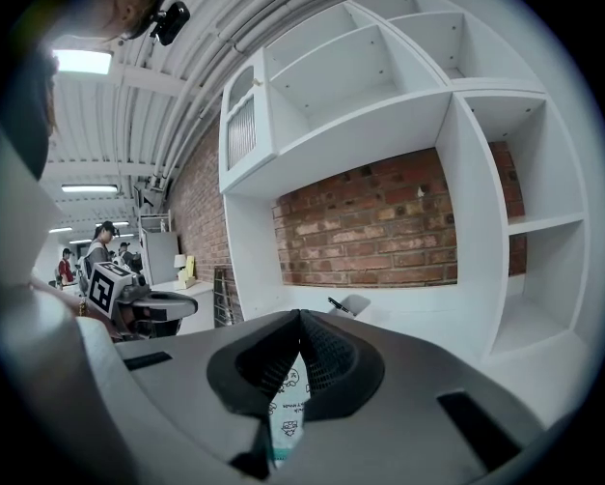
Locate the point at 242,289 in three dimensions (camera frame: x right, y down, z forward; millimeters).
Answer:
(-230, 181, 523)

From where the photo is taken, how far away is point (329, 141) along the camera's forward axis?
301 mm

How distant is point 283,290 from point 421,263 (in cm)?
59.2

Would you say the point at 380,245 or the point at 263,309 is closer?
the point at 380,245

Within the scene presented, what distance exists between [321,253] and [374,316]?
13.17 inches

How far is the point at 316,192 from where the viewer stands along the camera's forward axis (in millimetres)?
628

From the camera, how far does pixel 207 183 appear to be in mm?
1262

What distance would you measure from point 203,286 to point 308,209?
1.34 metres

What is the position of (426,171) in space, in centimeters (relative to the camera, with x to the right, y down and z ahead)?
(43.1, -24.5, 38.3)

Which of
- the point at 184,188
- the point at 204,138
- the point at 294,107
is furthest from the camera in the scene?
the point at 184,188

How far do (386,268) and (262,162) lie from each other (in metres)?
0.55

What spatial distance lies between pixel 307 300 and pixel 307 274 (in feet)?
0.45

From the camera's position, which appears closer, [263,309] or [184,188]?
[263,309]

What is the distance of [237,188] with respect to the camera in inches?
19.16

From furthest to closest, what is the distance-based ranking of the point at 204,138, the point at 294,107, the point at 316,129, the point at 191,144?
1. the point at 191,144
2. the point at 204,138
3. the point at 294,107
4. the point at 316,129

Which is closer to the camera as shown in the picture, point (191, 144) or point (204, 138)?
point (204, 138)

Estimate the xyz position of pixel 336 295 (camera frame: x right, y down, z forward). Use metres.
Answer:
(0.129, 0.201, 0.530)

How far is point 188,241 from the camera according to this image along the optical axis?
1787mm

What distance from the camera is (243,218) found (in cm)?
56.0

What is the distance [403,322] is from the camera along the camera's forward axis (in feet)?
1.14

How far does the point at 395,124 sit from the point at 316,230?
48.4 cm

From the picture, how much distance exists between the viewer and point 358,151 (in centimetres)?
35.4

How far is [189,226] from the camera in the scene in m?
1.71
